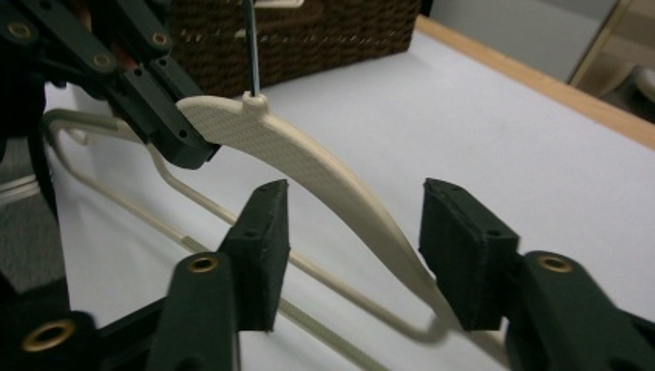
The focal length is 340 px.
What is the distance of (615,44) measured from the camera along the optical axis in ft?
3.72

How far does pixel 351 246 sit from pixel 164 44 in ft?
0.56

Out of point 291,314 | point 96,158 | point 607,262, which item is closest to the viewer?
point 291,314

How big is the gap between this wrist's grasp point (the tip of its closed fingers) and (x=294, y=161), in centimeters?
2.4

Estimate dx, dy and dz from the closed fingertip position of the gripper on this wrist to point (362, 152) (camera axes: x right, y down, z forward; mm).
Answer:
(24, -37, 205)

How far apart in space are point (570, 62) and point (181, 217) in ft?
4.88

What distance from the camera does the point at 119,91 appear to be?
0.430ft

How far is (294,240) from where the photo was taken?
24.7cm

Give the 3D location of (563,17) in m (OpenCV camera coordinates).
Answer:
(0.847, -0.600, 1.194)

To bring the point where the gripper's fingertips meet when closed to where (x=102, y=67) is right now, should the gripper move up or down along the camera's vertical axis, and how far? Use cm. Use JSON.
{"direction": "up", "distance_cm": 5.1}

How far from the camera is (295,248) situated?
0.24 meters

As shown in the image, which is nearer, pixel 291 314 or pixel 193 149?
pixel 193 149

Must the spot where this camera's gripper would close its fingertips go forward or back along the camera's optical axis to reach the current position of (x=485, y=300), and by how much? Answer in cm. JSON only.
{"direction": "back", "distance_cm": 3.8}

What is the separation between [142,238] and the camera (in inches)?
9.61

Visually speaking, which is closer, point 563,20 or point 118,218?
point 118,218

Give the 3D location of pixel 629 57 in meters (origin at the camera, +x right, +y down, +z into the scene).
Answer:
(1.019, -0.428, 1.125)

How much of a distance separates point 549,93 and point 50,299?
2.007ft

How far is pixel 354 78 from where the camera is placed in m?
0.41

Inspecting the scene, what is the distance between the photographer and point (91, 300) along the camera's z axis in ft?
0.69

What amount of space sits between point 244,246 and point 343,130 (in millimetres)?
278

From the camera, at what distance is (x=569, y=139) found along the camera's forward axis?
1.113 ft

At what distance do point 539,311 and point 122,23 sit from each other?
17.6cm

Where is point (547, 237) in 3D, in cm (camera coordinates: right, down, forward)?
(16.8, 4.0, 25.4)

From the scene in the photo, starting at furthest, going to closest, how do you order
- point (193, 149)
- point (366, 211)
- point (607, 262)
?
point (607, 262)
point (193, 149)
point (366, 211)

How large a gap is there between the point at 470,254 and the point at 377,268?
162 mm

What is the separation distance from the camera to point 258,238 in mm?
73

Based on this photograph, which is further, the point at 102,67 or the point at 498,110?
the point at 498,110
